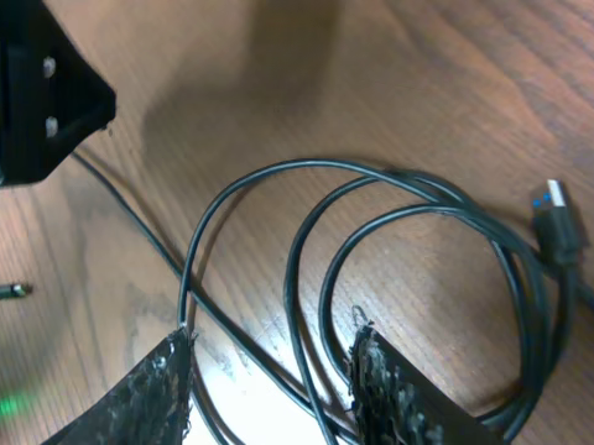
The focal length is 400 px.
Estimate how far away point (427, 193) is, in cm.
18.7
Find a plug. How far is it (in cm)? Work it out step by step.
Pixel: (558, 228)
Opposite edges: (547, 180), (567, 265)
Size in the image = √((567 - 547)² + (265 - 180)²) = 87 px
True size ≈ 3.7 cm
Distance from the camera = focal length × true size / size in the image = 400 × 3.7 / 87 = 17.0 cm
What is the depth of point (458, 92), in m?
0.20
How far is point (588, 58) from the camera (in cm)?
17.5
